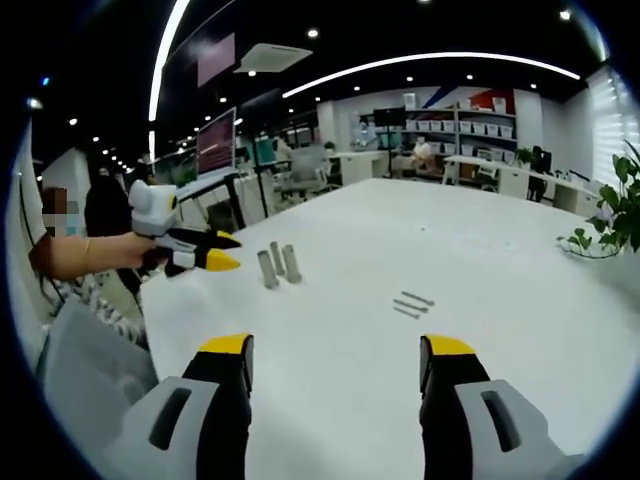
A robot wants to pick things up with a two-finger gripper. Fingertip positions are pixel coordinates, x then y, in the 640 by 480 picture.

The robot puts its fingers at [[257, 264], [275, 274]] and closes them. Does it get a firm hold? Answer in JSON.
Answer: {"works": true}

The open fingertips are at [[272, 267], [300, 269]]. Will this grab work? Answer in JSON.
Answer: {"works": false, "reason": "finger_hits_object"}

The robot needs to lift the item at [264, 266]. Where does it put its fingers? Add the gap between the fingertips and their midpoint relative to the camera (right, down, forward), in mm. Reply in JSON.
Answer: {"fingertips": [[253, 271], [281, 265]], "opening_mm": 51, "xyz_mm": [-106, 40, 348]}

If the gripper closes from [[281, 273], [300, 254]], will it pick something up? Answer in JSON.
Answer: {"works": true}

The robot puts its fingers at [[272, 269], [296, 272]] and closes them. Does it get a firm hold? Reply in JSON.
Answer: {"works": false, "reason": "slips"}

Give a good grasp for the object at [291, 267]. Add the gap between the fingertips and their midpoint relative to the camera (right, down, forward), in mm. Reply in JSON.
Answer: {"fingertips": [[279, 266], [302, 260]], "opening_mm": 41, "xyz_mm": [-65, 32, 350]}

